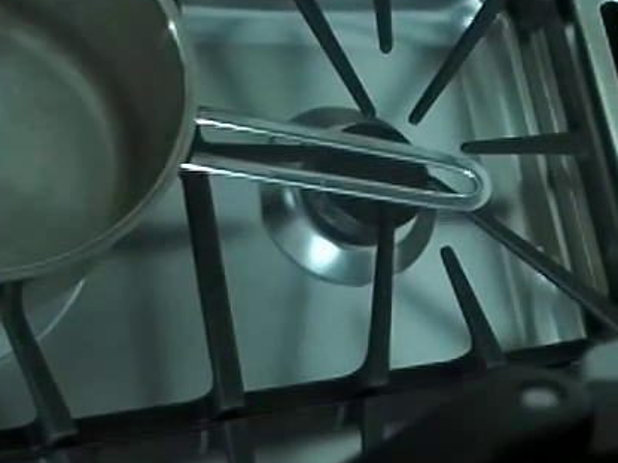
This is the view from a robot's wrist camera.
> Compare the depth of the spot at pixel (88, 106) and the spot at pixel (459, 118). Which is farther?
The spot at pixel (459, 118)
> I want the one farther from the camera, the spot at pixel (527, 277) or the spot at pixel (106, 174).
The spot at pixel (527, 277)
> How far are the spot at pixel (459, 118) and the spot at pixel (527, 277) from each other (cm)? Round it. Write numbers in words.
Eleven centimetres
